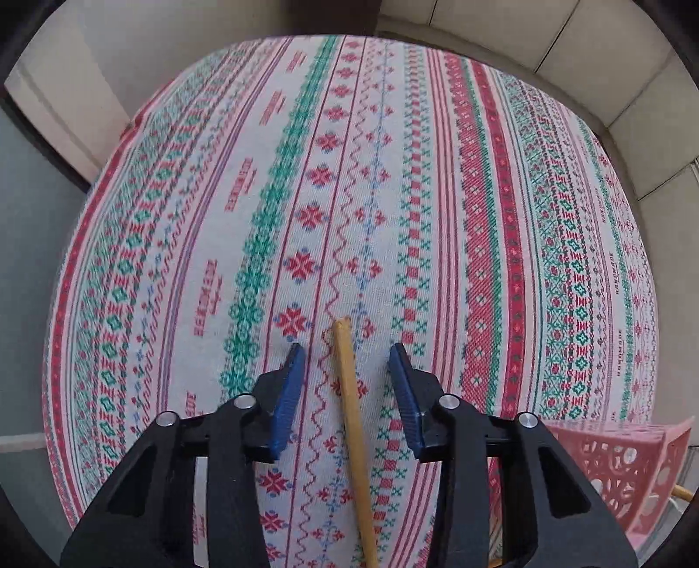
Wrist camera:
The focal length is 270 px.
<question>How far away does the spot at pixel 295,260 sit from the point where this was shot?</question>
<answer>128 mm</answer>
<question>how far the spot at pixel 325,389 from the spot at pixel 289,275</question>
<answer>55 mm</answer>
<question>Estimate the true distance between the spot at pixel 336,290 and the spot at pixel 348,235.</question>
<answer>29 mm</answer>
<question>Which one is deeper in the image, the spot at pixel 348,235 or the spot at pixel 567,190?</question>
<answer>the spot at pixel 567,190</answer>
